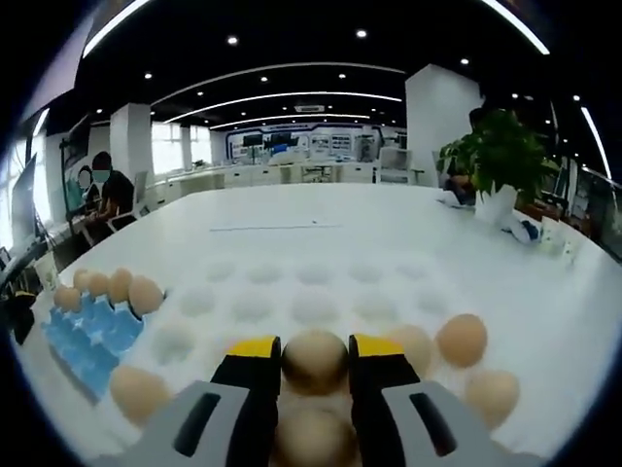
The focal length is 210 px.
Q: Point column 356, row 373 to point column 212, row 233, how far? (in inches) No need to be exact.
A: Roughly 16in.
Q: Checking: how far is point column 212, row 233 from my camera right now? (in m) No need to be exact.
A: Approximately 0.40m.
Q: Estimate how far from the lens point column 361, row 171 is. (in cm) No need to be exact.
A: Maybe 252cm.
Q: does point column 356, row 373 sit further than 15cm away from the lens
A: No
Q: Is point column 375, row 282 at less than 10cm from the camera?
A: No
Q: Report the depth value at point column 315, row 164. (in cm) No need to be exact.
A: Somewhere near 274cm.
